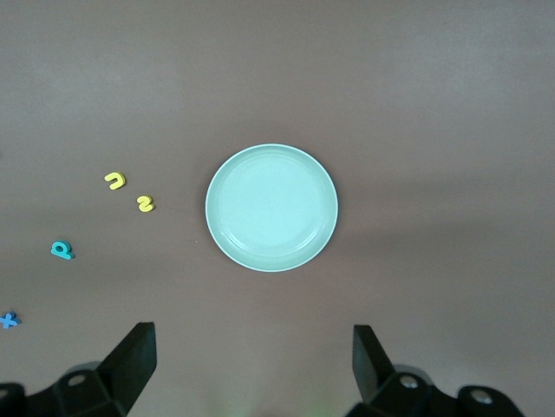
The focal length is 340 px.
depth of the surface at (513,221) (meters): 0.542
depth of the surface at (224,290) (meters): 0.562
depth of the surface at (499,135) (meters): 0.508
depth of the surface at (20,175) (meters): 0.507
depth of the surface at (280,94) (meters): 0.486
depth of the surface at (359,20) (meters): 0.465
